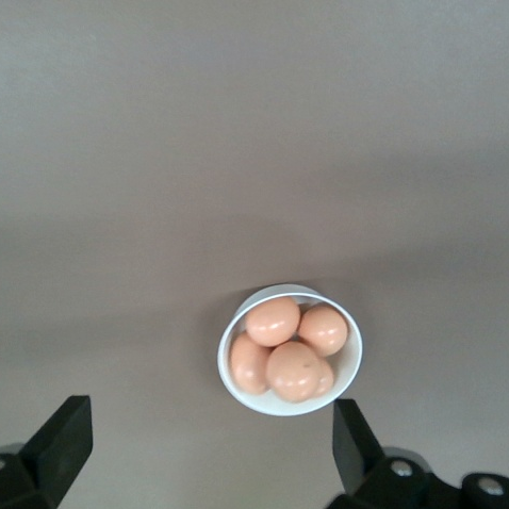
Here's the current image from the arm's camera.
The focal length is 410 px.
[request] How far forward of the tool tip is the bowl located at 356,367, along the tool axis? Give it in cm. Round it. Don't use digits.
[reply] eighteen centimetres
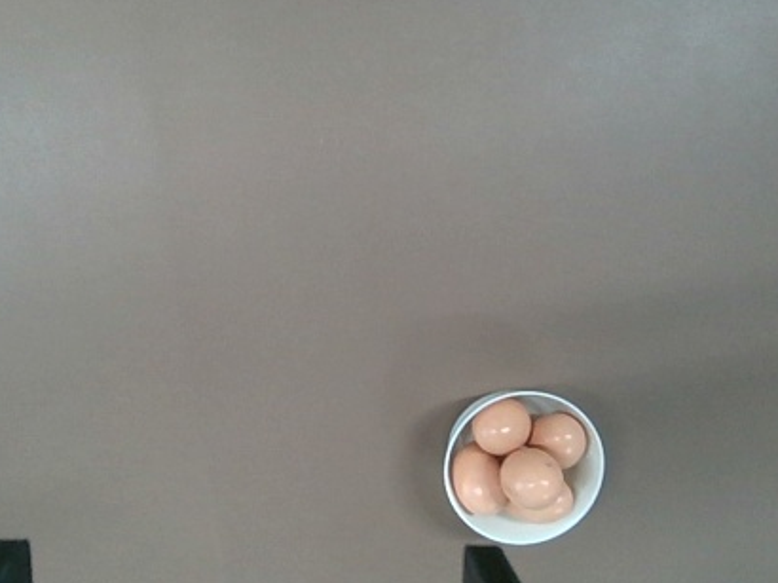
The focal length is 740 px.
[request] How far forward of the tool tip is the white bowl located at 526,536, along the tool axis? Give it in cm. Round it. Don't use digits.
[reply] thirty-six centimetres
